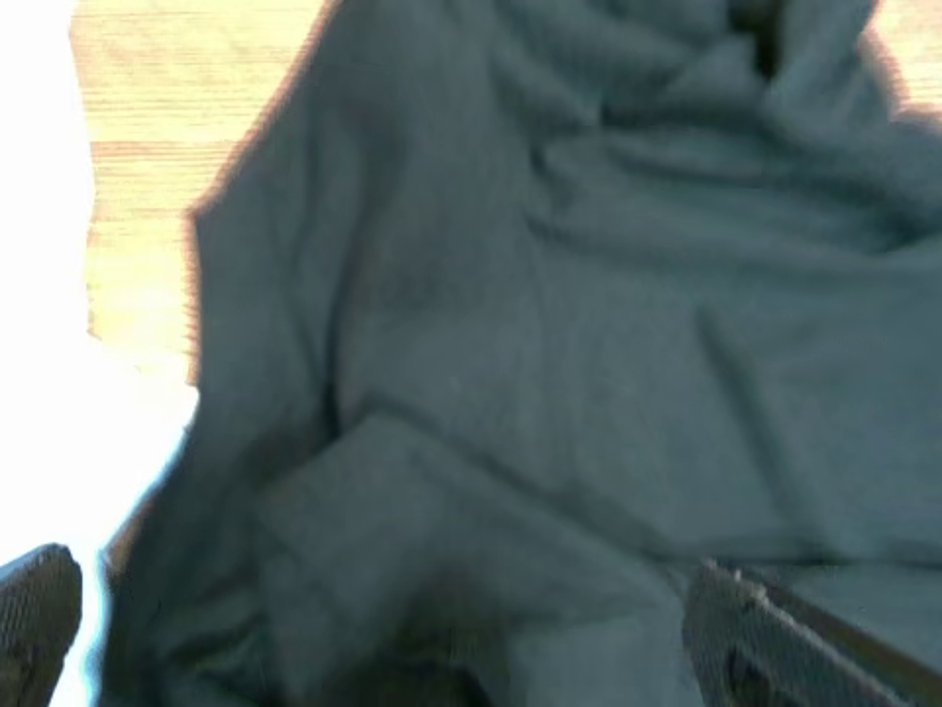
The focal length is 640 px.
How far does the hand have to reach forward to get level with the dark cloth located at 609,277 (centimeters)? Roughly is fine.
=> around 17 cm
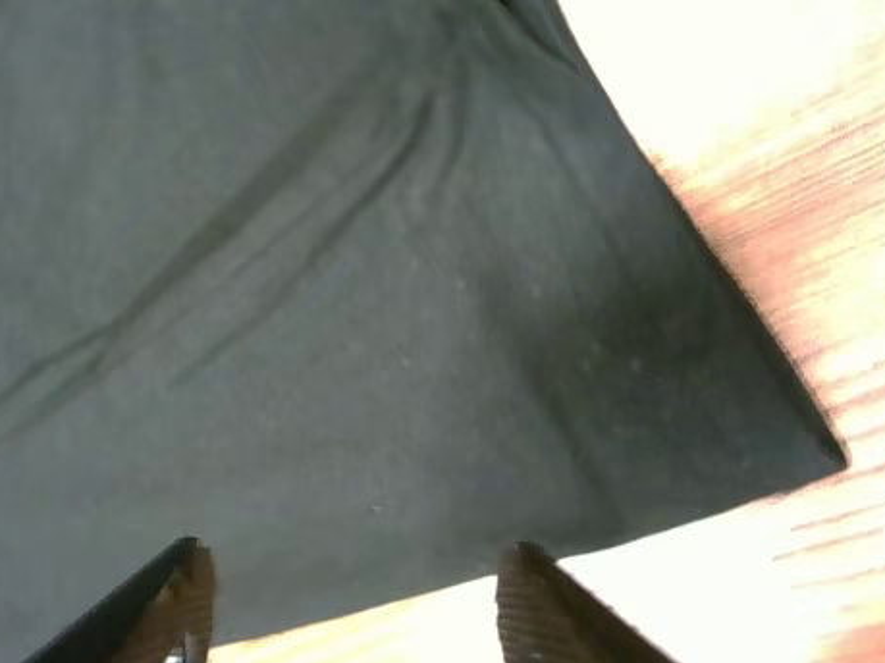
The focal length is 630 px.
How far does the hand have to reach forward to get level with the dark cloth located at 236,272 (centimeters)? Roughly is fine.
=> around 15 cm
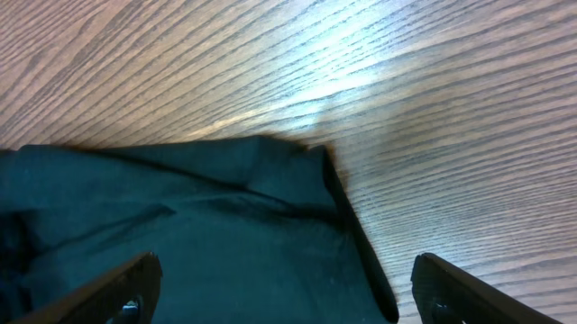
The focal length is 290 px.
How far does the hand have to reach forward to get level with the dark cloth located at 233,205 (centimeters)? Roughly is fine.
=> around 14 cm
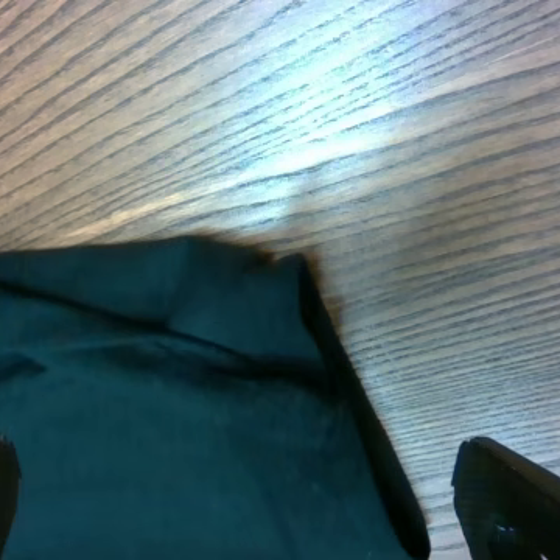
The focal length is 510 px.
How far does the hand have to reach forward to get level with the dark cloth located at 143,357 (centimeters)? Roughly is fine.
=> around 14 cm
